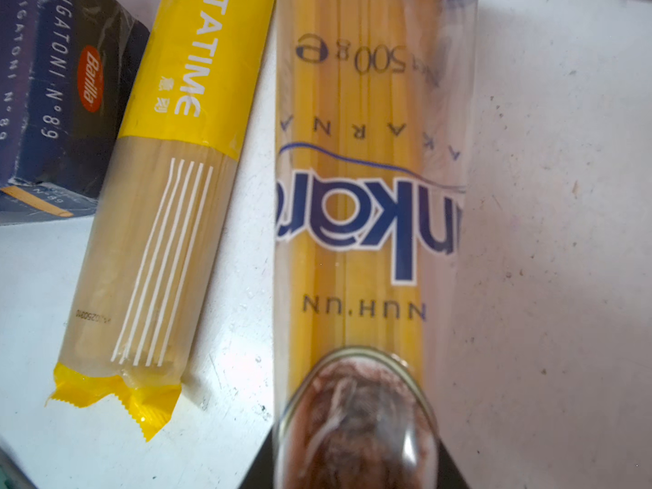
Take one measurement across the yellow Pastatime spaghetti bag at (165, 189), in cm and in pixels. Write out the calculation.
True span ≈ 7.5 cm
Endpoints: (107, 174), (227, 206)
Span in the image = √((227 - 107)² + (206 - 174)²) = 124 px
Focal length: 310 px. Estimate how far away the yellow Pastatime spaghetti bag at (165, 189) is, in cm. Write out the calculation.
Distance from the camera = focal length · true span / span in the image = 310 · 7.5 / 124 = 18.8 cm
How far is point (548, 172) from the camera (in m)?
0.163
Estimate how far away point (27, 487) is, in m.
0.197
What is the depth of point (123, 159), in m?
0.188
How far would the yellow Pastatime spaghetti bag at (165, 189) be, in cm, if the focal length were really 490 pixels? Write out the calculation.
Distance from the camera = focal length · true span / span in the image = 490 · 7.5 / 124 = 29.6 cm
